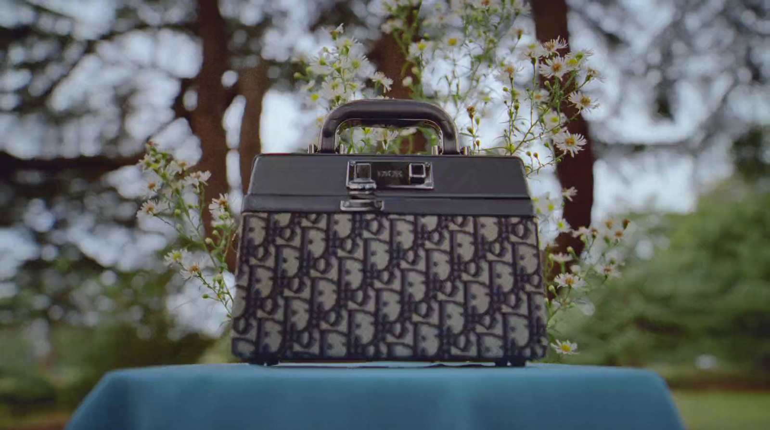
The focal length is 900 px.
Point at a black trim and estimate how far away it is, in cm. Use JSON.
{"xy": [394, 206], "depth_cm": 61.0}
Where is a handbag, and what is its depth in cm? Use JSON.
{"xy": [389, 252], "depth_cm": 60.2}
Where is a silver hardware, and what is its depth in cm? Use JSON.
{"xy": [389, 175], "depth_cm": 62.5}
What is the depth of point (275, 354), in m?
0.590
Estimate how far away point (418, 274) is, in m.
0.599
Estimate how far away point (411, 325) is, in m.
0.596
